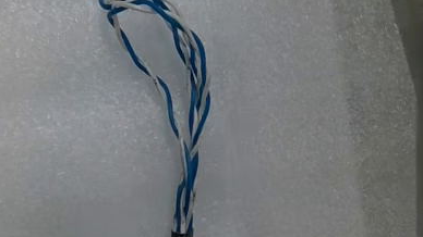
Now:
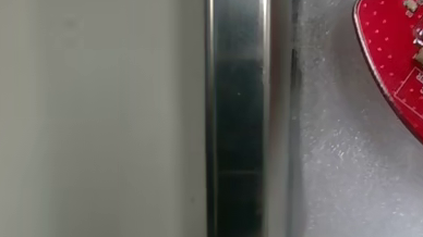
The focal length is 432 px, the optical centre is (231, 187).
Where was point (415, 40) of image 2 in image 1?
out of view
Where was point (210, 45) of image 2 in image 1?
moved
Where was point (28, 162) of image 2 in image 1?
out of view
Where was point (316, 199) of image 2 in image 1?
out of view
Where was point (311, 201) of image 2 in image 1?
out of view
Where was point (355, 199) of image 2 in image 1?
out of view
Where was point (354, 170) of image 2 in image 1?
out of view
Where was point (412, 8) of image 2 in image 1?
out of view
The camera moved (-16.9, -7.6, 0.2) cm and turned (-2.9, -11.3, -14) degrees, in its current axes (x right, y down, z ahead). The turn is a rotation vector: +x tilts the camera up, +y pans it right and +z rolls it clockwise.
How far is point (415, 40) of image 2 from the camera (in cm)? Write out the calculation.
Same point in image 1: out of view, so can't triangulate
Estimated depth ≈ 8.5 cm
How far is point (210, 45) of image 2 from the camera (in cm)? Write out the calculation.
Same point in image 1: it moved, so can't triangulate
Estimated depth ≈ 7.5 cm
